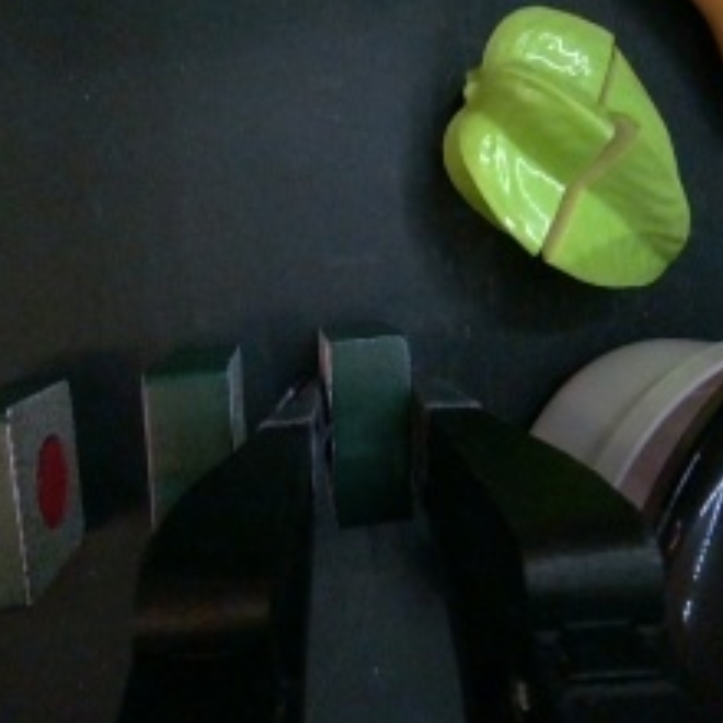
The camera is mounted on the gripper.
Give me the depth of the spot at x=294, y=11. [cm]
16.1 cm
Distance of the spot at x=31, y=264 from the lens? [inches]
6.0 in
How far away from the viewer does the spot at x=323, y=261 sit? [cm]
16.7 cm
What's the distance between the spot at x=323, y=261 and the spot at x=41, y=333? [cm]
9.0 cm
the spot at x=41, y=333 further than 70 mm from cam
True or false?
true
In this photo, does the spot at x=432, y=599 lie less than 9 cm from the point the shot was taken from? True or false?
false
